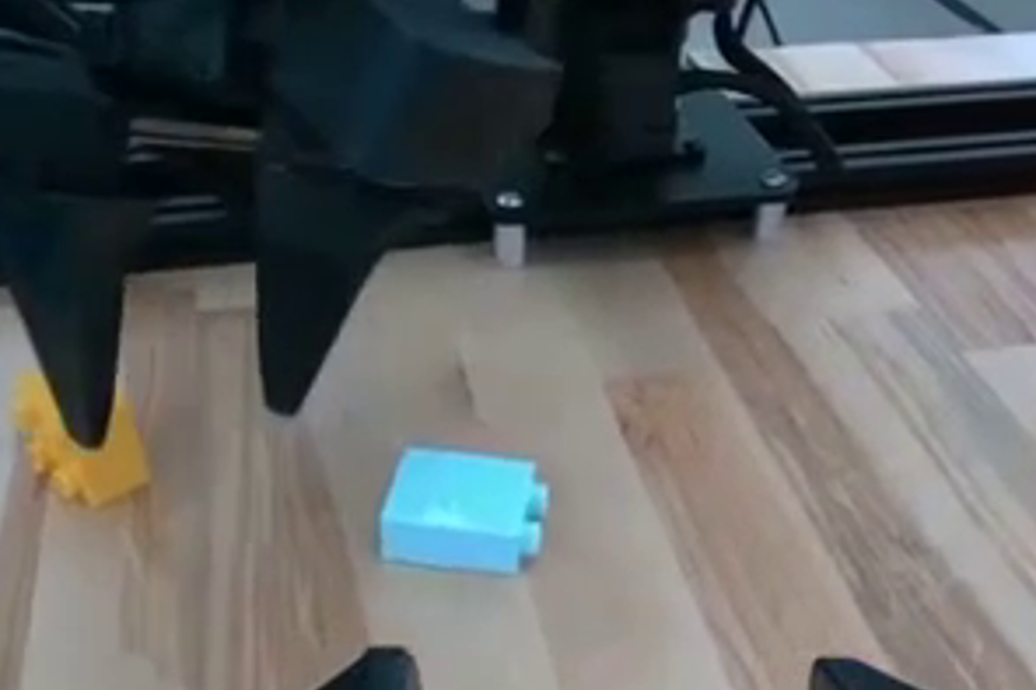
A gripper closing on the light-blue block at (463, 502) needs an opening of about 44 mm.
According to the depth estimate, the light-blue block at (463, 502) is 318 mm from the camera.
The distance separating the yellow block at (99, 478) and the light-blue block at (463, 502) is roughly 107 mm.
